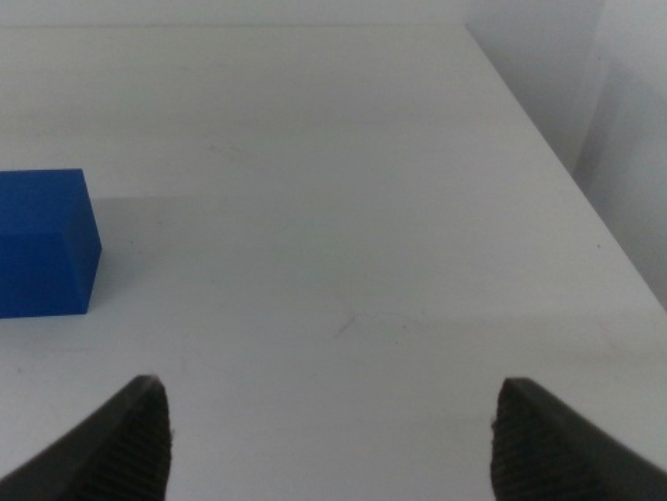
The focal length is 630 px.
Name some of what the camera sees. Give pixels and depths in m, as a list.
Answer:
- blue cube (24, 244): 0.268 m

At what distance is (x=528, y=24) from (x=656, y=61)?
0.441 feet

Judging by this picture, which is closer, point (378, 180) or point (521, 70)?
point (378, 180)

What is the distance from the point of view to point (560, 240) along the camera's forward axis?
364mm

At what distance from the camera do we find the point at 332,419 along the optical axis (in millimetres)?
262

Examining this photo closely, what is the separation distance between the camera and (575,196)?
39.6 cm

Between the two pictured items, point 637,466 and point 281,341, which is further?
point 281,341

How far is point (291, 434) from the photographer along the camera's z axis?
25.5 cm

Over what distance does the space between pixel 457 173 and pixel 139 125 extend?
0.224 meters

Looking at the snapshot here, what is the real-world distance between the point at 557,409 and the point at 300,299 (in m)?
0.220

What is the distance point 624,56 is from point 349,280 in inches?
16.56

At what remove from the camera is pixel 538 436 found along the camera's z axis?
0.099m

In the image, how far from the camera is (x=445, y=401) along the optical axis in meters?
0.273

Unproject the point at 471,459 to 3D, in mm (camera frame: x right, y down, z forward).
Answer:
(54, 82, 251)

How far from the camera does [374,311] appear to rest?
0.312 metres

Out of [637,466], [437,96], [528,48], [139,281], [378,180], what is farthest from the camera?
[528,48]

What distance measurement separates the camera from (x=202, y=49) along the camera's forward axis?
551 mm

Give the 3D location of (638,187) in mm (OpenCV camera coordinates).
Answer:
(271, -56, 576)
